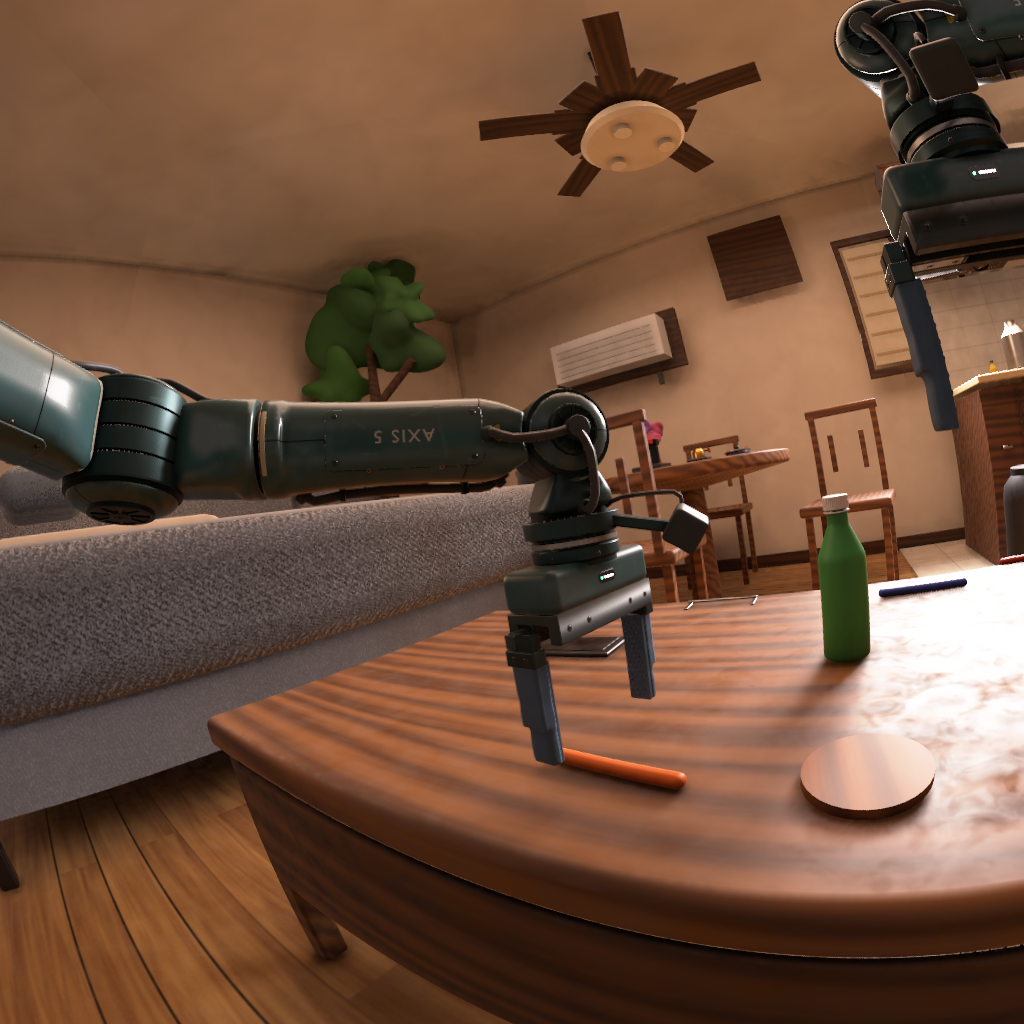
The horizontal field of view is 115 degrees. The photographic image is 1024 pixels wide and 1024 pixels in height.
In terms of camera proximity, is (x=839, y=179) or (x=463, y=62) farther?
(x=839, y=179)

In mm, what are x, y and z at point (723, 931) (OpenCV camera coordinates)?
(115, 229, 195)

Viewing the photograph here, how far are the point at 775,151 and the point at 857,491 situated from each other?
2359mm

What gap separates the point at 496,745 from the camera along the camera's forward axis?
0.461 metres

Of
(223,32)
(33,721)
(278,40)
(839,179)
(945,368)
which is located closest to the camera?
(945,368)

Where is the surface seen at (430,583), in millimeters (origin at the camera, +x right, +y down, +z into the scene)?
(-274, 241, 1691)

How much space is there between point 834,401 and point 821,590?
129.32 inches

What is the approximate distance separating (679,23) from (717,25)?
0.617 feet

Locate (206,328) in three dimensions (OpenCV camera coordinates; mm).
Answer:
(-2050, -1231, 2848)

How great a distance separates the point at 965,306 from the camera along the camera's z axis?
214.7 cm

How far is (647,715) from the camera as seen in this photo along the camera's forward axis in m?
0.465

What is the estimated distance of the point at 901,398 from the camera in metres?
2.714

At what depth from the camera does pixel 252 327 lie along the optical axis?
10.315 ft

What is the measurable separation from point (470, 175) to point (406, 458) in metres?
2.975

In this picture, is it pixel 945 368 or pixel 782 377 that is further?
pixel 782 377

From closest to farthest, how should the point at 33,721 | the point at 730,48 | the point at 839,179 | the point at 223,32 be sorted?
1. the point at 33,721
2. the point at 223,32
3. the point at 730,48
4. the point at 839,179

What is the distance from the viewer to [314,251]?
3016 mm

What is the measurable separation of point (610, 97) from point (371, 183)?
5.062 ft

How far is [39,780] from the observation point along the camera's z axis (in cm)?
67.3

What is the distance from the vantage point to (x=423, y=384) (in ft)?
14.807

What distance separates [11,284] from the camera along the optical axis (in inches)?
67.48

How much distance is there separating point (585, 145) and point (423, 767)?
211.7 centimetres

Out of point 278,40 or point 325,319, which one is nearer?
point 278,40
